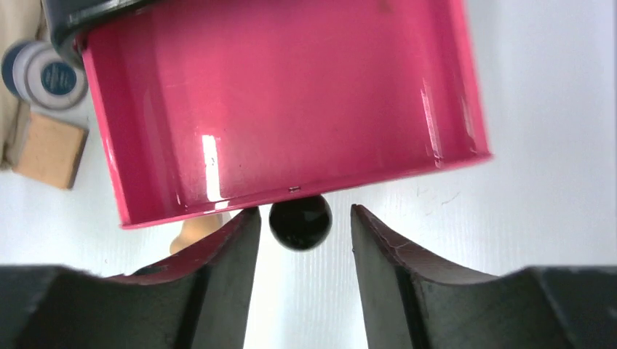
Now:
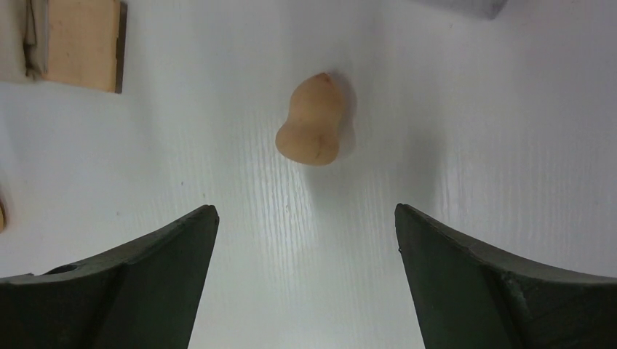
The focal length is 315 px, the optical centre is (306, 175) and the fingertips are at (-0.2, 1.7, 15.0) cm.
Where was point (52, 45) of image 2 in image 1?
[26, 149]
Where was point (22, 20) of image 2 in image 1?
[7, 128]
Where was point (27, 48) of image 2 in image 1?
[6, 146]
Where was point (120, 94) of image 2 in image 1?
[71, 191]
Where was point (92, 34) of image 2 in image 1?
[58, 148]
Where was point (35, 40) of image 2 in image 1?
[13, 142]
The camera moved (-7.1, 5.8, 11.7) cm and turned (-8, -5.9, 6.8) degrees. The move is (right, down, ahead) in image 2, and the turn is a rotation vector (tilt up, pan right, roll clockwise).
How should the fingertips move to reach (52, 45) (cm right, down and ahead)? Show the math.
Match in image 1: (26, 149)
Lens distortion: small
Corrected for the turn = (26, 149) rotated by (8, 5.9, -6.8) degrees = (73, 138)
Disparity in y = 138 - 45 = 93 px
Pixels from centre = 138 - 175 = -37 px
Depth = (focal length * move down - pixels from centre * move ahead) / disparity = (315 * 5.8 - (-37) * 11.7) / 93 = (1827 - (-432.9)) / 93 = 2259.9 / 93 = 24.3 cm
Right of the camera: about -19.8 cm
Down from the camera: about -10.2 cm
Offset = (right, down, depth) - fingertips = (-19.8, -10.2, 24.3) - (-0.2, 1.7, 15.0) = (-19.6, -11.9, 9.3) cm
If I closed now, would that point be between the fingertips? no
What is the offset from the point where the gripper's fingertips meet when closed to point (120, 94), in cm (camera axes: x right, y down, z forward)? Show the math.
Match in image 1: (71, 191)
Lens distortion: small
Corrected for the turn = (71, 191) rotated by (8, 5.9, -6.8) degrees = (119, 171)
Disparity in y = 171 - 94 = 77 px
Pixels from centre = 171 - 175 = -4 px
Depth = (focal length * move down - pixels from centre * move ahead) / disparity = (315 * 5.8 - (-4) * 11.7) / 77 = (1827 - (-46.8)) / 77 = 1873.8 / 77 = 24.3 cm
Right of the camera: about -14.5 cm
Down from the camera: about -6.4 cm
Offset = (right, down, depth) - fingertips = (-14.5, -6.4, 24.3) - (-0.2, 1.7, 15.0) = (-14.3, -8.1, 9.3) cm
If I closed now, would that point be between the fingertips? no
